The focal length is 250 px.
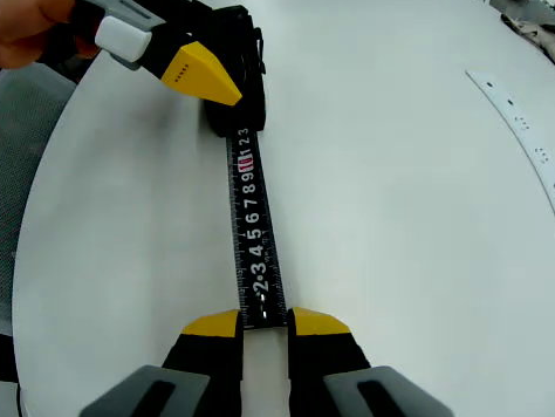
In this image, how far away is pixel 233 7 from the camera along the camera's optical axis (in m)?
0.127

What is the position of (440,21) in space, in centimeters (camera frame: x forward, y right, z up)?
(26.2, 28.8, 31.2)

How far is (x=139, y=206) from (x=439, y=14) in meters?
0.555

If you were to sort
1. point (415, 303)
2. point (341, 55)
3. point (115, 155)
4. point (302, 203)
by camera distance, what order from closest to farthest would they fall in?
point (415, 303) < point (302, 203) < point (115, 155) < point (341, 55)

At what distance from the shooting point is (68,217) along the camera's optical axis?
0.175 meters

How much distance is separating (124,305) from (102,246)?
53 millimetres

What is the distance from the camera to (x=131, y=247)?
0.511 ft

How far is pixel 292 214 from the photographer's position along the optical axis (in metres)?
0.154

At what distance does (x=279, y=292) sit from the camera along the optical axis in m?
0.119

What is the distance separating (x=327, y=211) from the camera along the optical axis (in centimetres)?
15.2

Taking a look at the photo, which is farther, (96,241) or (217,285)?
(96,241)

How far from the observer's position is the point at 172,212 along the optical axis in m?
0.164

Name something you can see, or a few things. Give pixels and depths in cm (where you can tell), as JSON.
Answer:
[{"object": "black tape measure case", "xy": [242, 103]}, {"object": "blade", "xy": [254, 233], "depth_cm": 13.1}]

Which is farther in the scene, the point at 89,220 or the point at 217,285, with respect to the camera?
the point at 89,220

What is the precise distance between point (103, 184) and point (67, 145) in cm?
12.9

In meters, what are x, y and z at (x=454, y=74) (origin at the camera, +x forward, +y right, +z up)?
(0.198, 0.206, 0.148)

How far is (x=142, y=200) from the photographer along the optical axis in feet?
0.561

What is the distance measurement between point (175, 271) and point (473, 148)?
0.250 meters
